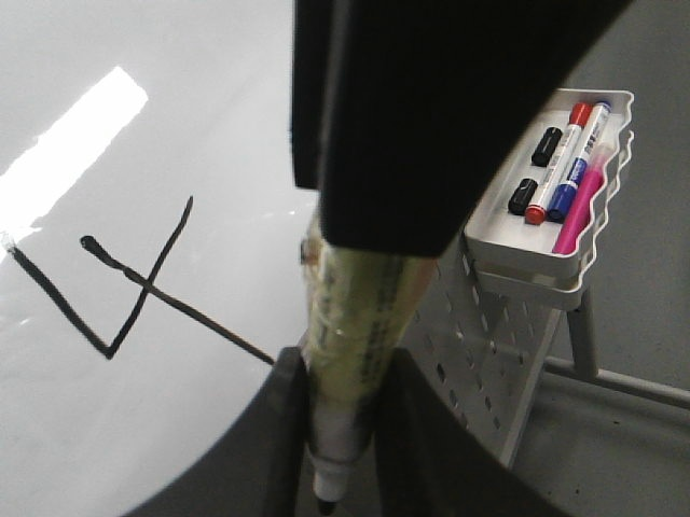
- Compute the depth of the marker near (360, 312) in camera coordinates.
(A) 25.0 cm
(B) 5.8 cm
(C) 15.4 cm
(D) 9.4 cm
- D
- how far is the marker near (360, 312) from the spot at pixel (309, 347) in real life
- 1.8 cm
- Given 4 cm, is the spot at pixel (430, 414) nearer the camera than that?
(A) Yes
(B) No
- B
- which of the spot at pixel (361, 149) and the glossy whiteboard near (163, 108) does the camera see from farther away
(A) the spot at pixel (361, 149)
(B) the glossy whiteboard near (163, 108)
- B
